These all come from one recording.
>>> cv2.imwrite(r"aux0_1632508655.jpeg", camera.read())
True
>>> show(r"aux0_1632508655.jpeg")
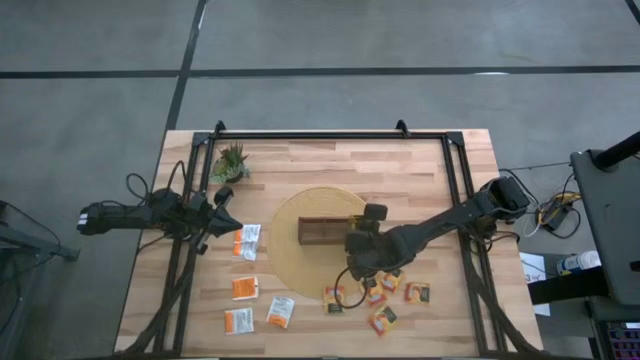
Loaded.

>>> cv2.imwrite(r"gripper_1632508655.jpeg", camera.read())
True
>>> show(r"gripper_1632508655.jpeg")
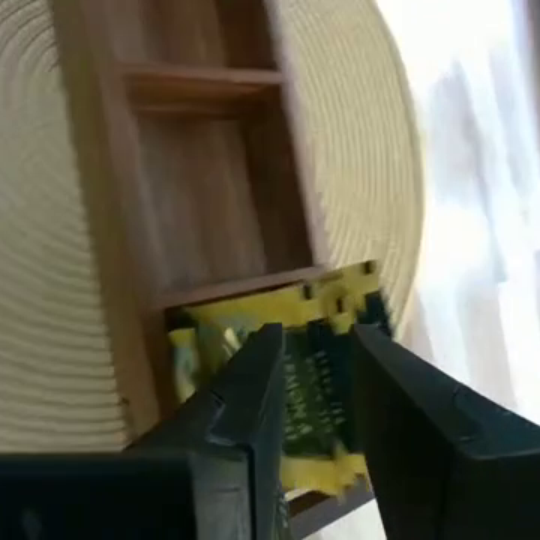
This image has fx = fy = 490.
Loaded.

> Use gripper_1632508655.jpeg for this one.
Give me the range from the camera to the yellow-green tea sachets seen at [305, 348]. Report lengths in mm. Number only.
150
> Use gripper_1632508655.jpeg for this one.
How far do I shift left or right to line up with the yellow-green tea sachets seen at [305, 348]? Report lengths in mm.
3 left
